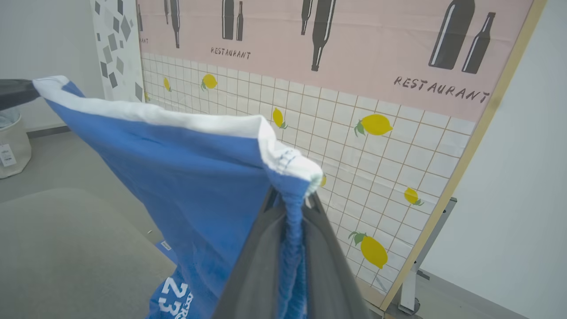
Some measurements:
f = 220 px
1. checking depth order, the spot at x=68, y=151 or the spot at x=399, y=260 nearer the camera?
the spot at x=399, y=260
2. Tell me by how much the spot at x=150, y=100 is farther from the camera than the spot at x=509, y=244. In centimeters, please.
48.0 cm
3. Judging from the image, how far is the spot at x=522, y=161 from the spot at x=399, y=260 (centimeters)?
38.4 cm
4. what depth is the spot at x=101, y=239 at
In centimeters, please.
36.8 cm
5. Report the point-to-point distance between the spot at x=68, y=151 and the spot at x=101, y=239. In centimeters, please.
142.1 cm
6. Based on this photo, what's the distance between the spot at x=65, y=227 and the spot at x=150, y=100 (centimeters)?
81.9 cm
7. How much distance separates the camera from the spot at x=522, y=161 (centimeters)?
50.3 cm
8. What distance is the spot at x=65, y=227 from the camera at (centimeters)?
37.6 cm
